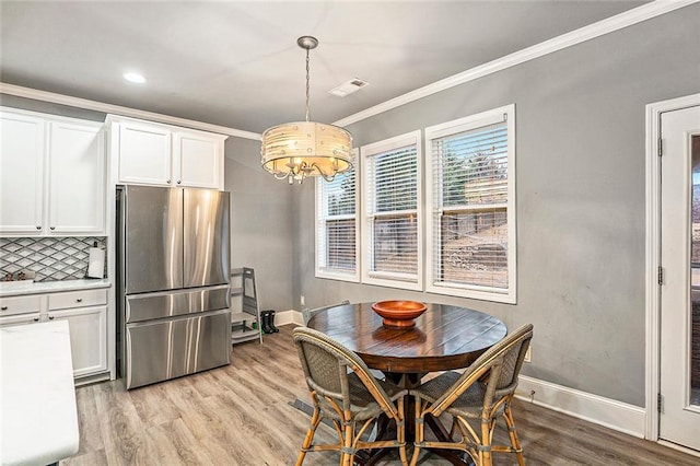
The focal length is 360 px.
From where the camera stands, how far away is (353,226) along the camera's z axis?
4441 mm

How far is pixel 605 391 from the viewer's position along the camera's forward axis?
8.09 ft

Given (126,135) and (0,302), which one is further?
(126,135)

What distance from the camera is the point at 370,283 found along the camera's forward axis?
4121 millimetres

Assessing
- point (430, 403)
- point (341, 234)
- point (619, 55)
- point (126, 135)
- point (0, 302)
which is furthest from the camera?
point (341, 234)

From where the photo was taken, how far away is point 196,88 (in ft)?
11.3

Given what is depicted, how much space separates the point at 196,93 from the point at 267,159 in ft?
6.10

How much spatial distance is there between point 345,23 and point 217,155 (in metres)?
2.15

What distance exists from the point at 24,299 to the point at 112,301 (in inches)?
24.0

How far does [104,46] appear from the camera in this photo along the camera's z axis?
2.68 m

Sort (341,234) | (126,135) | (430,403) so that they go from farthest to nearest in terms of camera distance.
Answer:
(341,234) → (126,135) → (430,403)

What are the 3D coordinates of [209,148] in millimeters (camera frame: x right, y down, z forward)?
(-1516, -914, 3871)

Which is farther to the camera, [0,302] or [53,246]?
[53,246]

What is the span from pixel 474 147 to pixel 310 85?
5.40ft

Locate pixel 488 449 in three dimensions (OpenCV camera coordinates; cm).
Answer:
(64, 100, 166)

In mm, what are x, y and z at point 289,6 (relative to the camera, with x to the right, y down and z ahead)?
(-379, -1418, 2242)

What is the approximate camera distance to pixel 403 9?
89.9 inches

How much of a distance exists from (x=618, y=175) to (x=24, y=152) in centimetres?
473

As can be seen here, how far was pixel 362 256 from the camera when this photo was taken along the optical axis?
421 cm

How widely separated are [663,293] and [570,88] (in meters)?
1.53

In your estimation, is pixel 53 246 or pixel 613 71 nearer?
pixel 613 71

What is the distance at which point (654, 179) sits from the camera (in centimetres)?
227

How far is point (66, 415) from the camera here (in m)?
0.91
